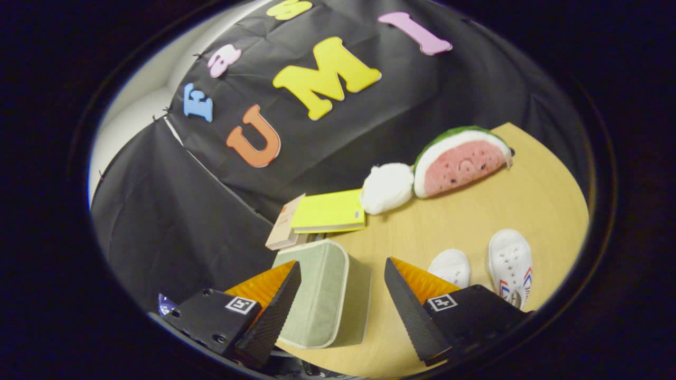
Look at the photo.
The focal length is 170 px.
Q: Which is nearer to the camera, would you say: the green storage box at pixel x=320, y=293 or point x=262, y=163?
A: green storage box at pixel x=320, y=293
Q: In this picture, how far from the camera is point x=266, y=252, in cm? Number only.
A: 99.5
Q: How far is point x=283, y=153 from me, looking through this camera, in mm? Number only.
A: 689
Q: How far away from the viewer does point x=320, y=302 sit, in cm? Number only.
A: 20.7
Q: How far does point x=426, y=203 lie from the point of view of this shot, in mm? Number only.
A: 416
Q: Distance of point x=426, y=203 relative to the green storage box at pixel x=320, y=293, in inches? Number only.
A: 14.1
